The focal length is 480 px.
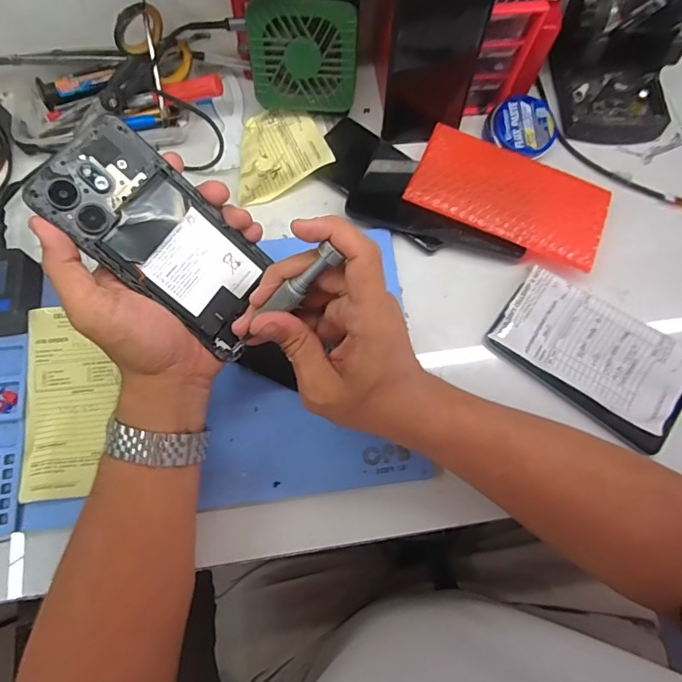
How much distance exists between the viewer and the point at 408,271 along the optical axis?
43.8 cm

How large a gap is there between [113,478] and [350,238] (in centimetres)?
21.0

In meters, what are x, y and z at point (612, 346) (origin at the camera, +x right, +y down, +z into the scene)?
(0.227, 0.004, 0.410)

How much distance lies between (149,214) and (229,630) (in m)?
0.450

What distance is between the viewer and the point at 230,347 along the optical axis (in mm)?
333

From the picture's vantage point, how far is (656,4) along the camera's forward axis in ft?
1.276

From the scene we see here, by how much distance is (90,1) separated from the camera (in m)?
0.418

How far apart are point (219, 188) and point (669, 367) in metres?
0.380

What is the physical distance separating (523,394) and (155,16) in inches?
18.29

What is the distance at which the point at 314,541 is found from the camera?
0.378 metres

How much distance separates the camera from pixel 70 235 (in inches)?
11.01

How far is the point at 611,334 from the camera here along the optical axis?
0.410 meters

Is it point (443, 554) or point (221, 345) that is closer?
point (221, 345)

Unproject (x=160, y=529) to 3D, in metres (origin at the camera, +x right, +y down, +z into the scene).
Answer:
(-0.118, 0.122, 0.321)

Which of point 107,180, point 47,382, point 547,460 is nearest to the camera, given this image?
point 107,180

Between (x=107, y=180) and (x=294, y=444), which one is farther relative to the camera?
(x=294, y=444)

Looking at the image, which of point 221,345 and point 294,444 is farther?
point 294,444

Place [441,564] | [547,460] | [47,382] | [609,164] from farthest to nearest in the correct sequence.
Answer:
1. [441,564]
2. [609,164]
3. [47,382]
4. [547,460]

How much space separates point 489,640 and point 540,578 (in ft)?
0.671

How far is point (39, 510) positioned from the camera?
36.1 cm

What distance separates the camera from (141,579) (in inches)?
12.48

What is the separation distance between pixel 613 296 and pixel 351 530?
0.310 meters

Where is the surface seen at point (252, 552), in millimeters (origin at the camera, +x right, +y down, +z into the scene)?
(-67, 157, 369)
